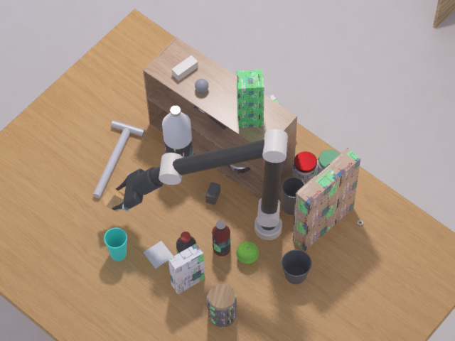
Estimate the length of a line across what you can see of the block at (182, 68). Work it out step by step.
True span: about 8.4 cm
Edge pixels: (173, 75), (196, 60)
Span in the image = sqrt((196 - 173)^2 + (75 - 60)^2) = 27 px
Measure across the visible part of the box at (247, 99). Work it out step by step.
True span: about 7.9 cm
Edge pixels: (237, 99), (264, 99)
Span in the image = 264 - 237 = 27 px
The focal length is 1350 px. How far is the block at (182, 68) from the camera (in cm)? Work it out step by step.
Depth = focal length * true span / span in the image = 1350 * 8.4 / 27 = 420.0 cm
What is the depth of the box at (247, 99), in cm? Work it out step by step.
Depth = focal length * true span / span in the image = 1350 * 7.9 / 27 = 395.0 cm
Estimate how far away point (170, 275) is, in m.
4.053
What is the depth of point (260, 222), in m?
4.099
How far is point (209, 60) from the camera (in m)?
4.151
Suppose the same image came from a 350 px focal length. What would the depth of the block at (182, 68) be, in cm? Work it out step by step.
Depth = focal length * true span / span in the image = 350 * 8.4 / 27 = 108.9 cm
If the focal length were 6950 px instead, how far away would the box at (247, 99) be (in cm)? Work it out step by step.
Depth = focal length * true span / span in the image = 6950 * 7.9 / 27 = 2033.5 cm
